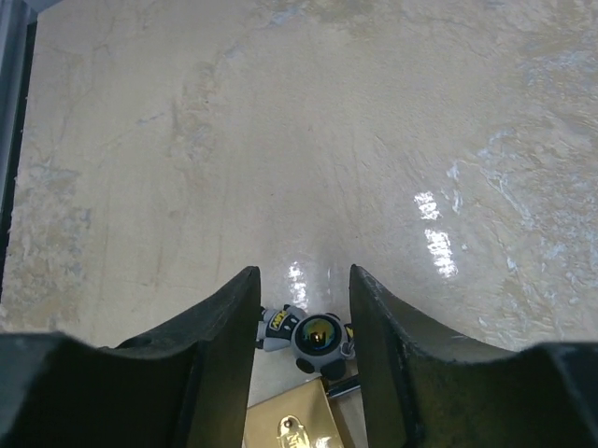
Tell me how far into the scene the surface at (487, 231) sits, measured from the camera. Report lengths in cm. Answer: around 17.7 cm
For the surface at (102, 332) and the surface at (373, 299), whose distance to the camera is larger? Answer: the surface at (102, 332)
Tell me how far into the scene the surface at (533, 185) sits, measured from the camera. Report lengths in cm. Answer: around 17.7 cm
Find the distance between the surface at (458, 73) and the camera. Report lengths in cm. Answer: around 20.7 cm
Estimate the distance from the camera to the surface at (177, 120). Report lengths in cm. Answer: around 26.8 cm
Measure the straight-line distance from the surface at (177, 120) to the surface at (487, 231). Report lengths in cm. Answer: around 21.8 cm
